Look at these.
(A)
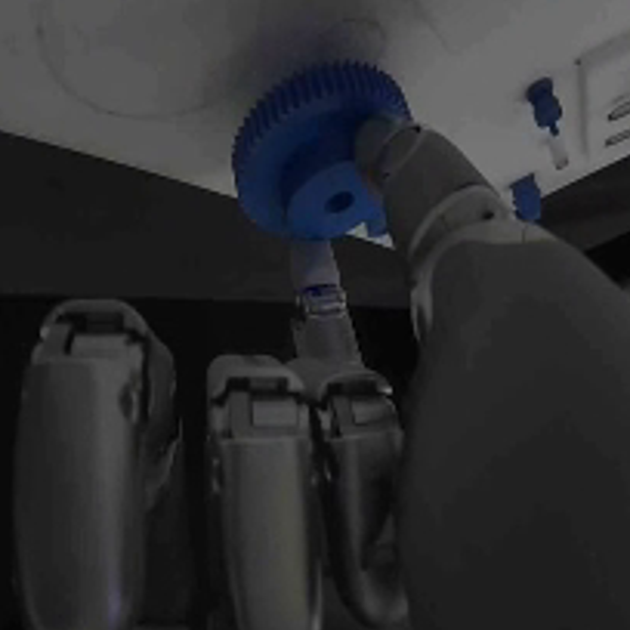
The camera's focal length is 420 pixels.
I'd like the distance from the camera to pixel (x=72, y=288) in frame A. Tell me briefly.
Its depth is about 233 mm.
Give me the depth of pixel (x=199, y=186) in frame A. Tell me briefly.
182 mm or so.
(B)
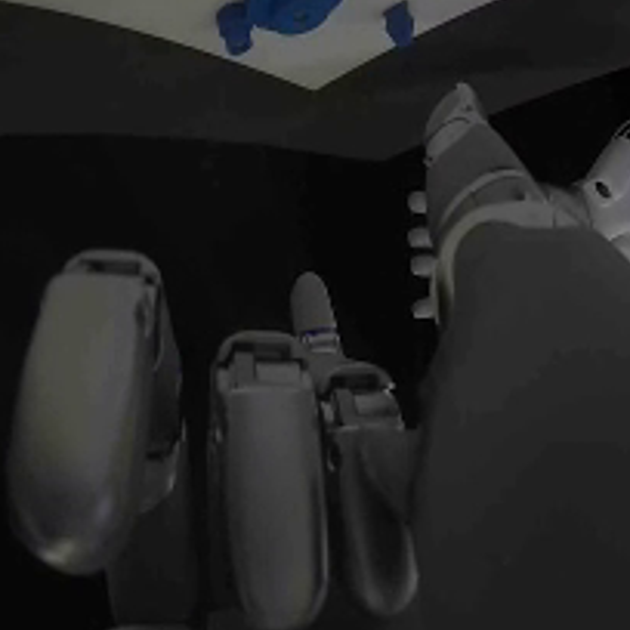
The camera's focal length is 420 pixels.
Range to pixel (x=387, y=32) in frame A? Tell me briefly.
Close to 124 mm.
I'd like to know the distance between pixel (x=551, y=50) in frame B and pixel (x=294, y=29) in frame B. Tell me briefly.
Looks like 373 mm.
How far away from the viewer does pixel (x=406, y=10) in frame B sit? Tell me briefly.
About 270 mm.
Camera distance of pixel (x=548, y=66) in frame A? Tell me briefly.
Roughly 150 mm from the viewpoint.
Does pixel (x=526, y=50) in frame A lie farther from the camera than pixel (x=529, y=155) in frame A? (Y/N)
N.
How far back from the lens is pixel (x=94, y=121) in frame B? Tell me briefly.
The depth is 302 mm.
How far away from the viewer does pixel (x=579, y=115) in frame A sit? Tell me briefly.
About 190 mm.
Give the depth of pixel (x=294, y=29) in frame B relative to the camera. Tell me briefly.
240 mm, roughly.
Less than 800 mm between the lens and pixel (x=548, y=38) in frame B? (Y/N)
Y.
